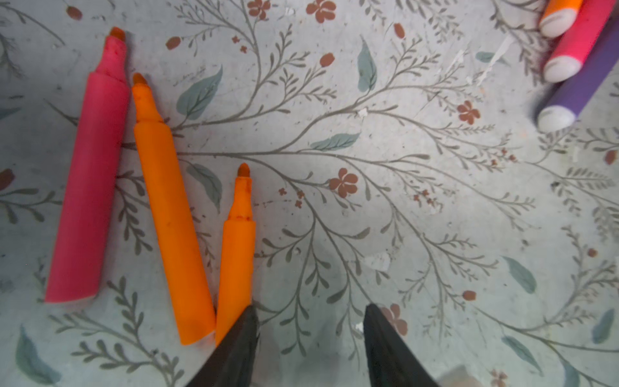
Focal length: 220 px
(1) Give the horizontal offset in the image from the fingertips to the orange pen at x=185, y=274. (Unit: cm) Answer in a sentence.
Solution: It's 5.3 cm to the left.
(2) With respect to the gripper, is the pink pen at x=89, y=194 located on the left or on the right? Tell me briefly.
Solution: Left, I think.
(3) Side offset from my fingertips to the purple pen at x=562, y=110, in cm? Tell me briefly.
Solution: 14.5 cm to the right or so.
